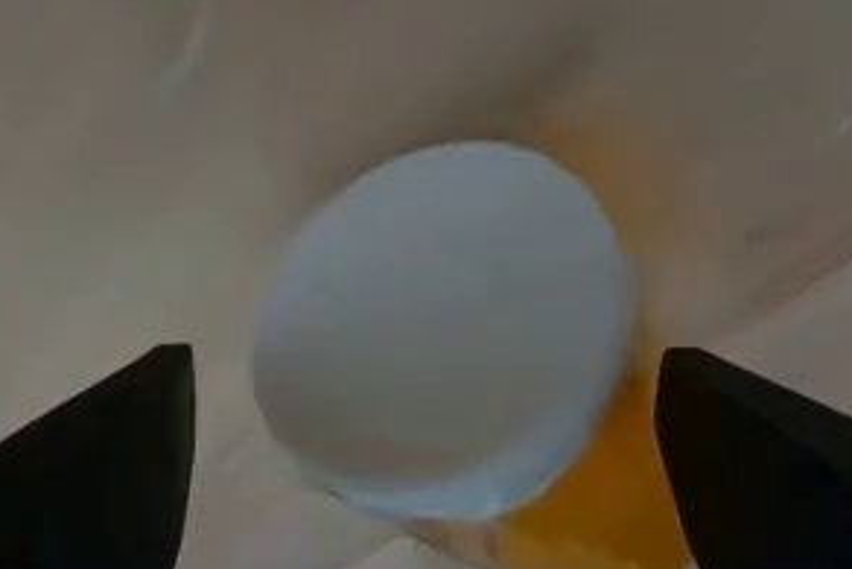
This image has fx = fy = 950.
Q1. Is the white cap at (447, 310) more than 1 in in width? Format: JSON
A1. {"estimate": true}

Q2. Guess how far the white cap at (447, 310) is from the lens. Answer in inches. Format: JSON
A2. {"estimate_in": 4.1}

